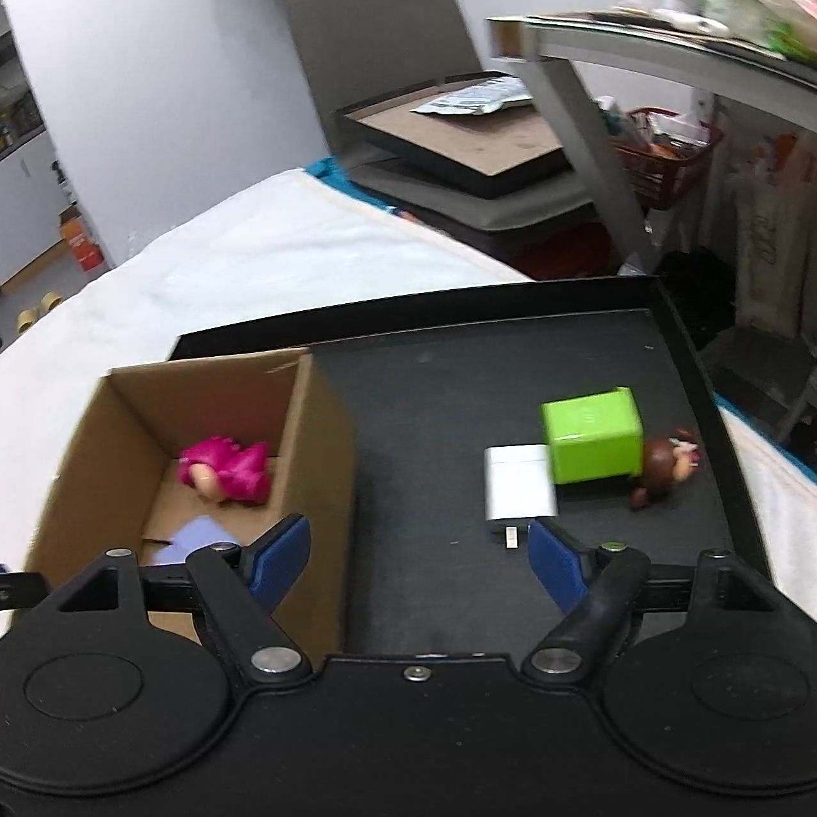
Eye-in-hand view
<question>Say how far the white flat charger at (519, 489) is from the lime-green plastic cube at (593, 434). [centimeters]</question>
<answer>Around 5.1 cm.</answer>
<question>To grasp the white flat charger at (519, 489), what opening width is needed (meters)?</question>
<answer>I'd estimate 0.039 m.</answer>
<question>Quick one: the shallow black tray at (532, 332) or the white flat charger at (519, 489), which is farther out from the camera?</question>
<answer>Probably the shallow black tray.</answer>
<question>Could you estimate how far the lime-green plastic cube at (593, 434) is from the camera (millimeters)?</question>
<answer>Approximately 242 mm.</answer>
